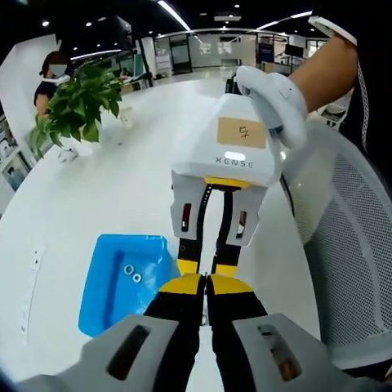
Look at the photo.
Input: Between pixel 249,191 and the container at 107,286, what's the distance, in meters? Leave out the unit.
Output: 0.261
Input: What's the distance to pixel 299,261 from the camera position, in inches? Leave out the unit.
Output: 9.0
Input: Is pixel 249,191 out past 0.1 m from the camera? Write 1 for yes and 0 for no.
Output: 1
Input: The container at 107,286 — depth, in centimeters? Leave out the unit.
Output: 23.0
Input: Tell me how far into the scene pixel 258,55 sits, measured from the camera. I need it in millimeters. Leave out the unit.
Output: 3868
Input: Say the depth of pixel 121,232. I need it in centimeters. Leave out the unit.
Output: 31.4
